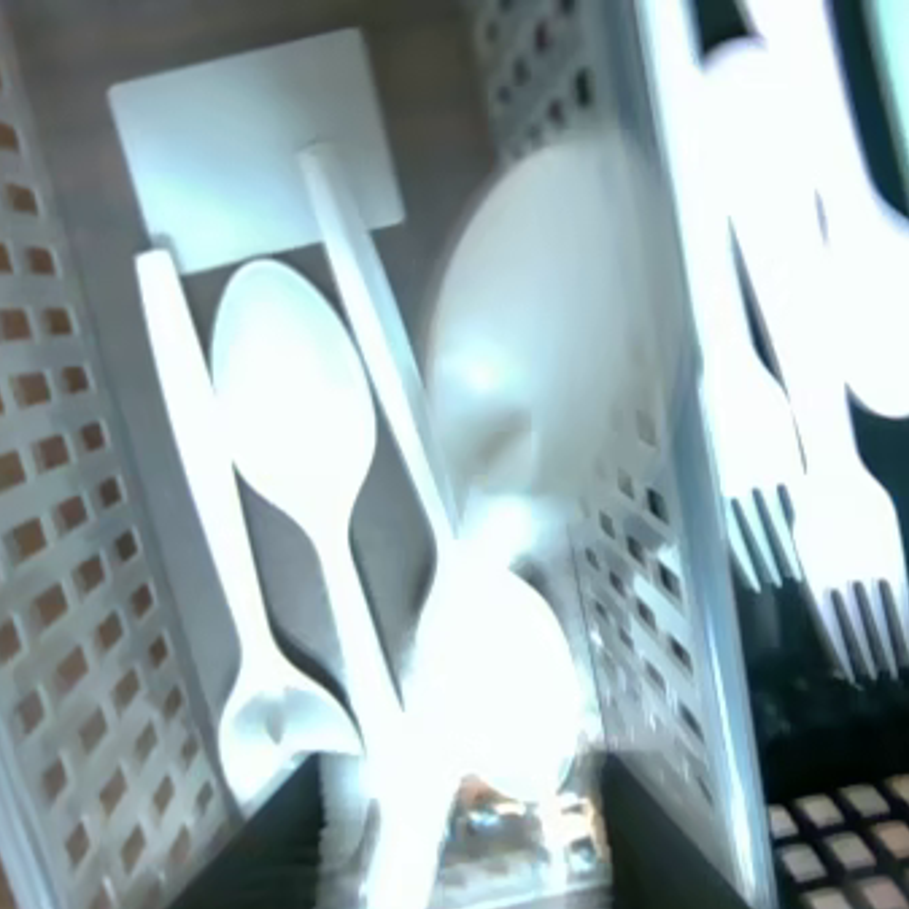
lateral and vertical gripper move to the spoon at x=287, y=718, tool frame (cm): left by 4.1, down by 7.9
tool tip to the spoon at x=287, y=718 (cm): 13.7
